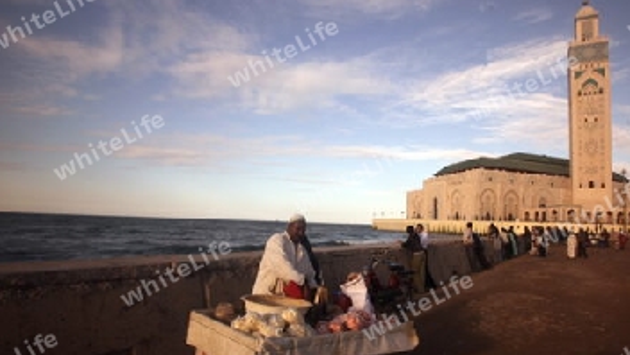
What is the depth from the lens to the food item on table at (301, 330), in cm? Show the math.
Edge pixels: (286, 330), (314, 330)
Actual span across the view ≈ 24.4 cm
Apparent span = 314 - 286 = 28 px
Focal length ≈ 390 px
Depth = focal length · actual span / apparent span = 390 · 24.4 / 28 = 339.9 cm
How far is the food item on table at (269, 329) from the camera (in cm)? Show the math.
Edge pixels: (257, 329), (285, 327)
Actual span across the view ≈ 23.2 cm
Apparent span = √((285 - 257)² + (329 - 327)²) = 28 px
Depth = focal length · actual span / apparent span = 390 · 23.2 / 28 = 323.1 cm
